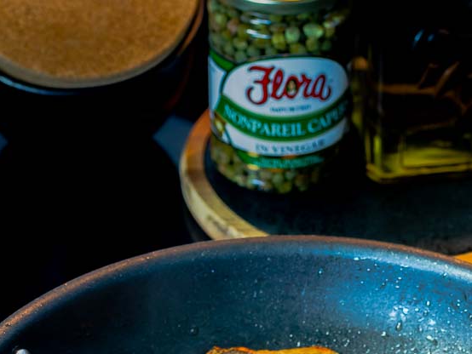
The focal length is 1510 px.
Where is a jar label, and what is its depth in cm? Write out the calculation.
Location: (278, 105)
Edges: (210, 102), (348, 107)
Size in pixels = √((348 - 210)² + (107 - 102)²) = 138 px
Real size ≈ 7.0 cm
Depth = focal length · real size / size in pixels = 1510 · 7.0 / 138 = 76.6 cm
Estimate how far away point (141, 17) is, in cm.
80.4
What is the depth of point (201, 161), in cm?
84.1
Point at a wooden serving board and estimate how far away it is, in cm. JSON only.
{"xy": [418, 204], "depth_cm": 81.4}
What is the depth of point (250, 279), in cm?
72.8
